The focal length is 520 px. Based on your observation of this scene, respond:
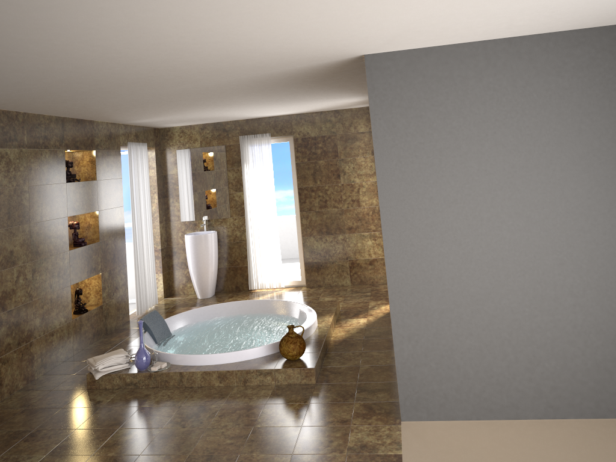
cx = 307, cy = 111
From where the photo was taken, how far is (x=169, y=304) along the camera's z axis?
717 cm

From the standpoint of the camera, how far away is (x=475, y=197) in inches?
139

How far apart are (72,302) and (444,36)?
16.8 feet

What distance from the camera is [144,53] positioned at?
3102 millimetres

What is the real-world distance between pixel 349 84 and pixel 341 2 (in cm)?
272

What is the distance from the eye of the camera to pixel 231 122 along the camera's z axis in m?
7.81

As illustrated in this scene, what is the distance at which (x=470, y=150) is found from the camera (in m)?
3.55

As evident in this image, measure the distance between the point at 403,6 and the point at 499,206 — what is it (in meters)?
1.67

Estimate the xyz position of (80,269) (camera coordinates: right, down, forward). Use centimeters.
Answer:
(-248, 172, 566)

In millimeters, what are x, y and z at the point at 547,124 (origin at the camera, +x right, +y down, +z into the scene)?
(1607, 90, 3484)

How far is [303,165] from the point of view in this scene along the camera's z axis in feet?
24.9

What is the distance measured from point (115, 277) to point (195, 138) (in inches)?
91.6

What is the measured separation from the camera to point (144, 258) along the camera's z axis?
6.96 m

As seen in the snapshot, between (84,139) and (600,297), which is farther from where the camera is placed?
(84,139)

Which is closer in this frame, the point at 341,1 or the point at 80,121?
the point at 341,1

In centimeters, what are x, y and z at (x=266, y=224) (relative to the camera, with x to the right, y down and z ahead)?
(-61, 164, 757)

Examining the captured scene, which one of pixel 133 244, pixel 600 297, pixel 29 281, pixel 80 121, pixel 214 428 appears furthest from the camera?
pixel 133 244

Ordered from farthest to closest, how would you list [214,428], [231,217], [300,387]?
1. [231,217]
2. [300,387]
3. [214,428]

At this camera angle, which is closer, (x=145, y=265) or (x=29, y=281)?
(x=29, y=281)

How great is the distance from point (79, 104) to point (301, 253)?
4019 mm

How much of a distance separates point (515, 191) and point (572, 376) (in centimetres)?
121

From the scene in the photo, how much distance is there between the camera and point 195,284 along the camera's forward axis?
24.0ft

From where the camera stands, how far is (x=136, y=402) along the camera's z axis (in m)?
4.13
